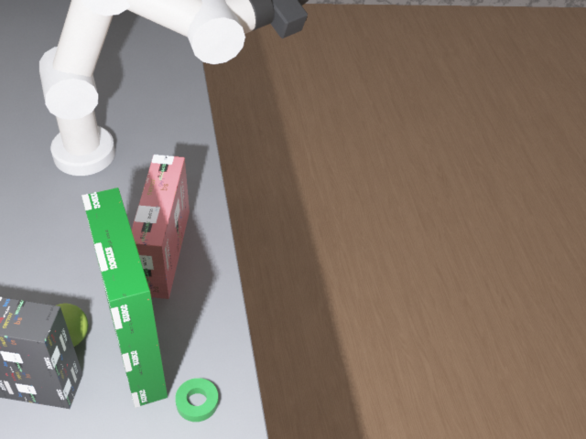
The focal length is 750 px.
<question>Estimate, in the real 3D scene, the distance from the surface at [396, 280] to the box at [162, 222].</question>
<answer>1.28m</answer>
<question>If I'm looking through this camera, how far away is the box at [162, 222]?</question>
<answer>1.25m</answer>
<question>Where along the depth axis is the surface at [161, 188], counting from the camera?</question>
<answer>1.30m</answer>
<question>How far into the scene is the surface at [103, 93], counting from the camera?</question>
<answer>1.69m</answer>
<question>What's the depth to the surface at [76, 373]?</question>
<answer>1.19m</answer>
